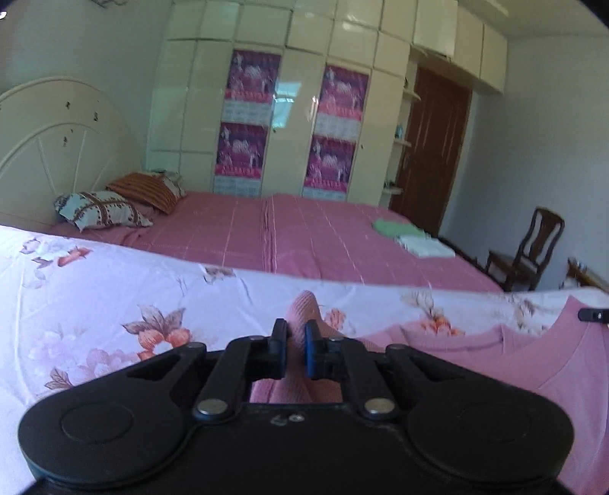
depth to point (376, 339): 0.3 m
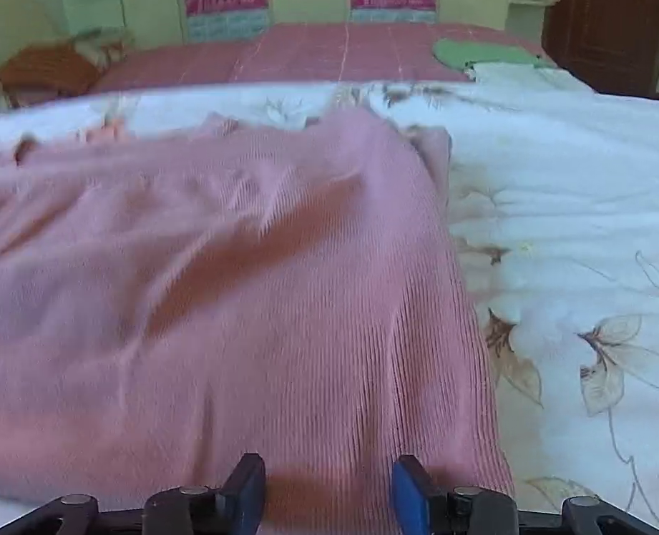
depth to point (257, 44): 1.6 m
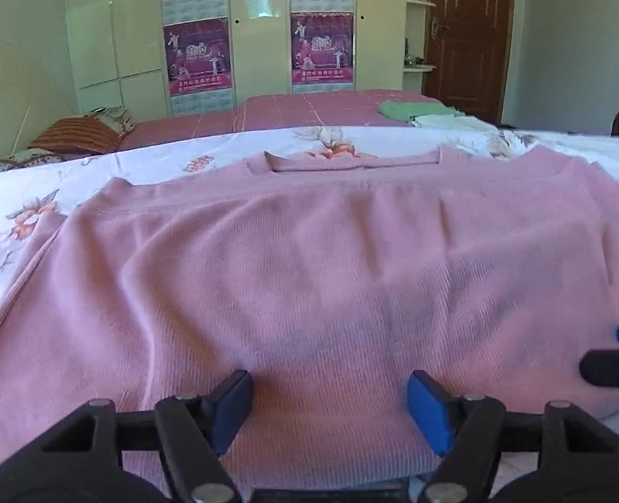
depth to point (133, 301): 0.2 m
